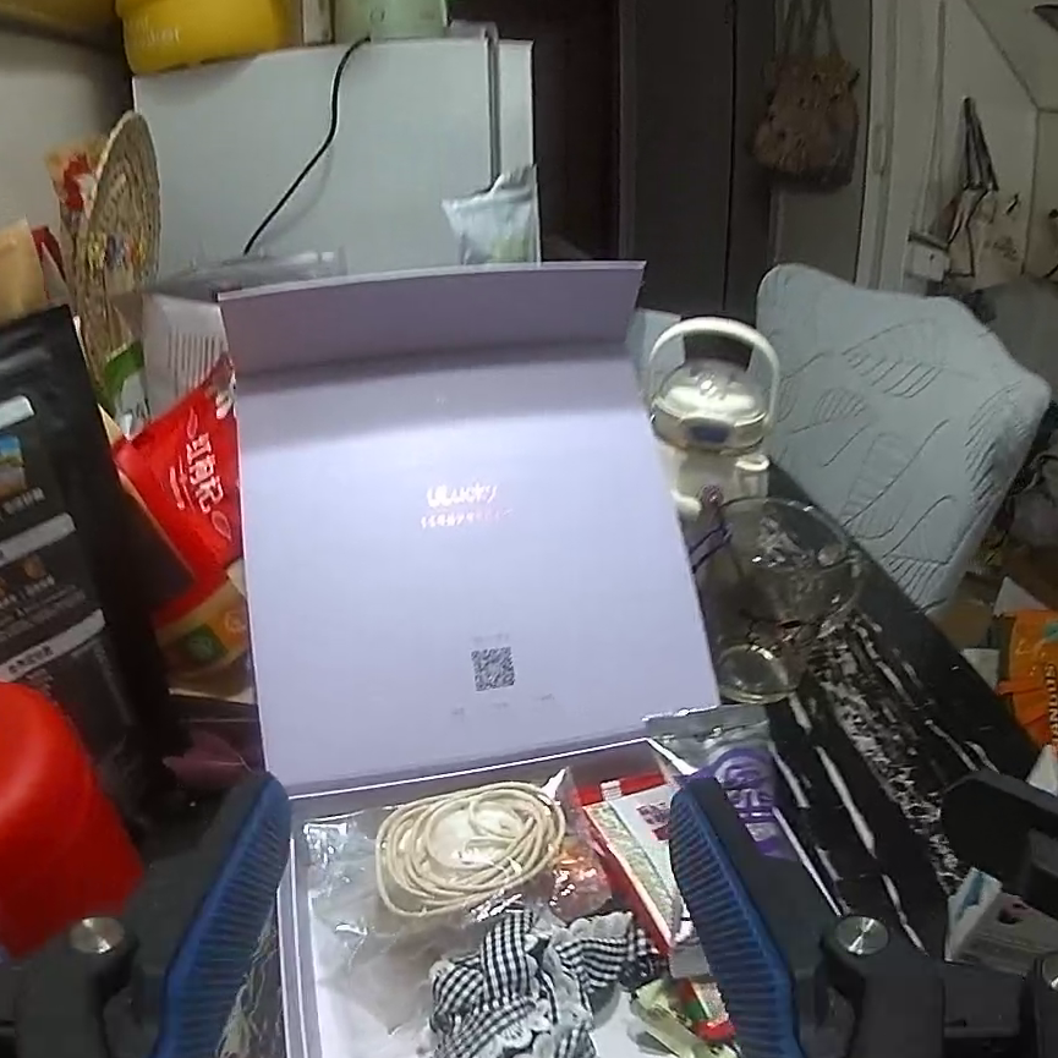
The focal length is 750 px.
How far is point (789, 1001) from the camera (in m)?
0.070
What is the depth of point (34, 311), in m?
0.262
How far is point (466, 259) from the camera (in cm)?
54.5
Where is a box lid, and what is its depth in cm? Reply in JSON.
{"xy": [464, 554], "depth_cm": 36.7}
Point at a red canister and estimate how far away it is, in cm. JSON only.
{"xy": [16, 820], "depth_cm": 20.5}
